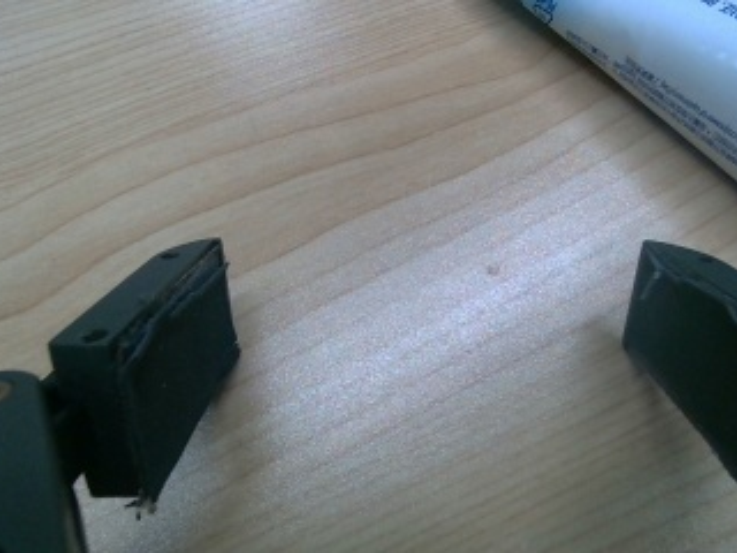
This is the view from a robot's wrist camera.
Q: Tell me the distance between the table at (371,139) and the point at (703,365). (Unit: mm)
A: roughly 89 mm
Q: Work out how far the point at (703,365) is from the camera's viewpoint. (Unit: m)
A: 0.068 m from the camera.
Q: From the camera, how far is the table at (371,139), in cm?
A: Somewhere near 12.7 cm.
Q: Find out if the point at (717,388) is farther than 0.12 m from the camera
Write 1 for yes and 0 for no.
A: 0
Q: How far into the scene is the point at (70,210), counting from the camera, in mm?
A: The depth is 122 mm.
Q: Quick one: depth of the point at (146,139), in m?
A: Close to 0.129 m.
